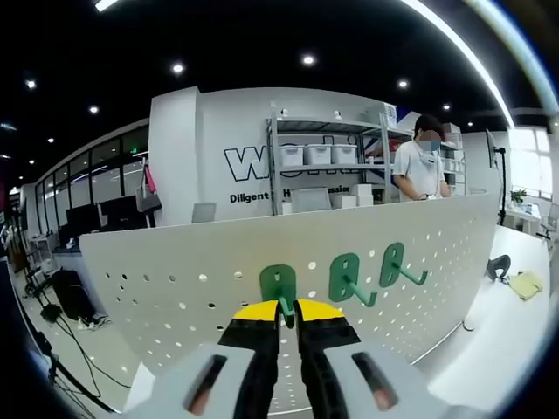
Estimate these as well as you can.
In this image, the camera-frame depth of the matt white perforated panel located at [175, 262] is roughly 110 millimeters.
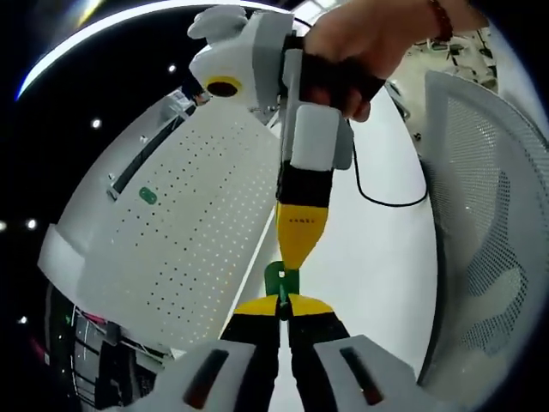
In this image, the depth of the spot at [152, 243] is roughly 312 millimeters.
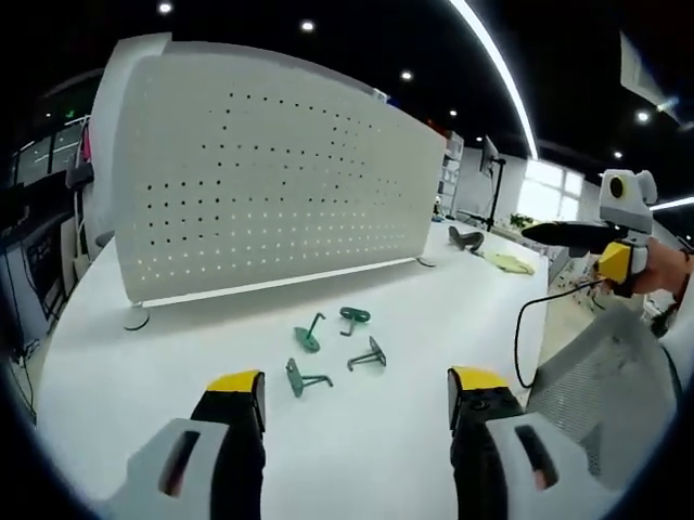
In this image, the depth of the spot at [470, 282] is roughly 566 millimeters.
